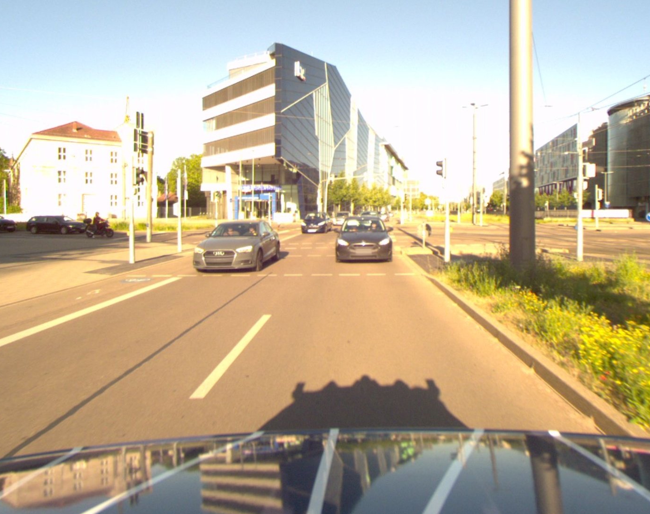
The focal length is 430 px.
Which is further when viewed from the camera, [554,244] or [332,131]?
[332,131]

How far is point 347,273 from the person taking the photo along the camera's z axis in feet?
38.9

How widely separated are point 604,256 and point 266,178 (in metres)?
53.1

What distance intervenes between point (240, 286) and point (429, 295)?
4.41m

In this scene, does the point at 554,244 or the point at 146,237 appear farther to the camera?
the point at 146,237

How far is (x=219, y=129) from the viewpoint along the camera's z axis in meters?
63.0

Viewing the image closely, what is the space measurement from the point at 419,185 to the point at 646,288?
42.9 meters

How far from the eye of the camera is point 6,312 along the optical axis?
8037 millimetres

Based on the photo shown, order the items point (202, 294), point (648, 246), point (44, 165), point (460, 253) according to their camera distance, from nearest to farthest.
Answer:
1. point (202, 294)
2. point (460, 253)
3. point (648, 246)
4. point (44, 165)

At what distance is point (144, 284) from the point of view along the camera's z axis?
10.9 metres

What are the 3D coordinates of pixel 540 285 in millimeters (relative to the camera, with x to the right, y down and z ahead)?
(3605, 459, 7148)

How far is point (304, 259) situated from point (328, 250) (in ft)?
10.6

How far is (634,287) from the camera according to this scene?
24.2 ft

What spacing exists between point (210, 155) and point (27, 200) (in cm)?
3585

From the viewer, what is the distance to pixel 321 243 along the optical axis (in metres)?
21.8

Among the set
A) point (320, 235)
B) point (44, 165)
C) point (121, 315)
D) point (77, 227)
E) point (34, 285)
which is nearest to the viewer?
point (121, 315)

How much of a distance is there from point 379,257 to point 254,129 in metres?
46.6

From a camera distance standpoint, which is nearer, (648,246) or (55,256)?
(55,256)

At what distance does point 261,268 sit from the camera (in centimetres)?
1195

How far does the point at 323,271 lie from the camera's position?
12.5 metres

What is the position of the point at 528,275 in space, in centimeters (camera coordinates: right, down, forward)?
(327, 28, 688)

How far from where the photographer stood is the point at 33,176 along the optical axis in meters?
64.3

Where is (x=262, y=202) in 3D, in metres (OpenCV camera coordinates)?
(-10.05, -8.85, 68.09)
